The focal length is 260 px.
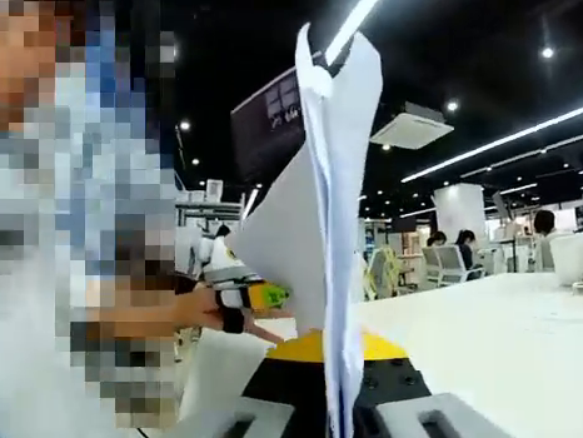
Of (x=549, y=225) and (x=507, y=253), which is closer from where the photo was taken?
(x=549, y=225)

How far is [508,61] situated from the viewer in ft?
5.818

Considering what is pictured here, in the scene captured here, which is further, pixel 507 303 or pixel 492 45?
pixel 492 45

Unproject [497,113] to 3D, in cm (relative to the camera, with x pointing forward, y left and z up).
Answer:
(273.6, -292.8, 157.3)

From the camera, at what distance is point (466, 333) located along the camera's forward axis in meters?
0.340

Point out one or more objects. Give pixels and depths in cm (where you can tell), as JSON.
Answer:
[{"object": "fanned white paper sheets", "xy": [332, 223]}, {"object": "white tabletop", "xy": [534, 348], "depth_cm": 20.2}]

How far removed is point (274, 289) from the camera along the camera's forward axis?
0.887 ft

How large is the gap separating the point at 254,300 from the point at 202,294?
11.6cm

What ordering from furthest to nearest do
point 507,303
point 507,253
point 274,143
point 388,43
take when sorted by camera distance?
1. point 507,253
2. point 388,43
3. point 274,143
4. point 507,303

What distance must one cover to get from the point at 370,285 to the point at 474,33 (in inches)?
110.19

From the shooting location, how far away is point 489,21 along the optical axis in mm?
1390

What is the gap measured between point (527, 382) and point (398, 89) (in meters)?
3.374

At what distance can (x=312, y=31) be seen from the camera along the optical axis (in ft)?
6.681

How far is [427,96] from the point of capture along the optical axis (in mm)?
2833

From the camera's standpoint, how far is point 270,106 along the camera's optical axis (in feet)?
3.291

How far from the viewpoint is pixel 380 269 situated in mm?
2638

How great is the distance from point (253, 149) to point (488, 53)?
2723 mm

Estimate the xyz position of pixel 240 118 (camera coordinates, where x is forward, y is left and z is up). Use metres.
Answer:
(1.154, 0.248, 0.464)
